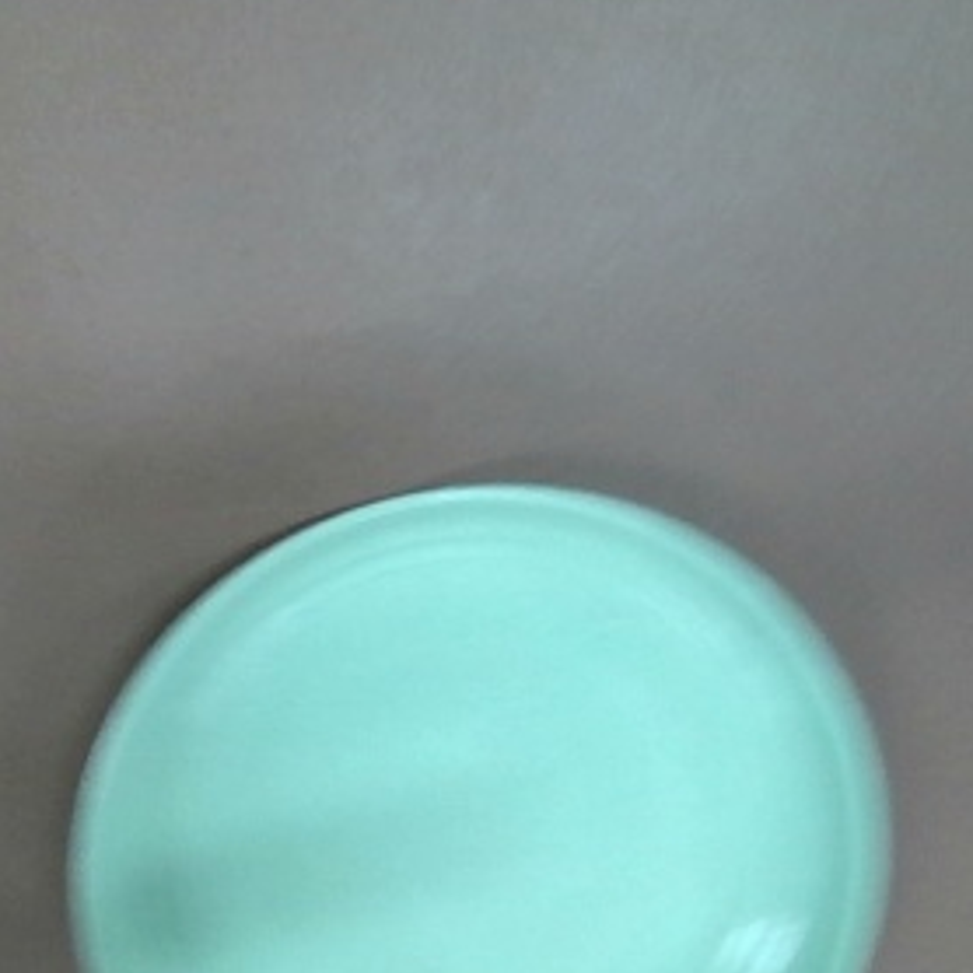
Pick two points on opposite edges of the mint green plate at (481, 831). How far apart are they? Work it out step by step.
Actual span ≈ 20.0 cm
Edges: (71, 859), (883, 859)
Span in the image = 883 − 71 = 812 px
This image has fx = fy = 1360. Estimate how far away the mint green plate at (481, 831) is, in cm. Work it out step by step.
Distance = focal length × actual span ÷ span in the image = 1360 × 20.0 ÷ 812 = 33.5 cm
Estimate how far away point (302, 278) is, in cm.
32.1
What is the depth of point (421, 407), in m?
0.33
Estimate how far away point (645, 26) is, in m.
0.31
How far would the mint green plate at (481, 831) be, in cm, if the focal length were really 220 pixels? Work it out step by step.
Distance = focal length × actual span ÷ span in the image = 220 × 20.0 ÷ 812 = 5.4 cm
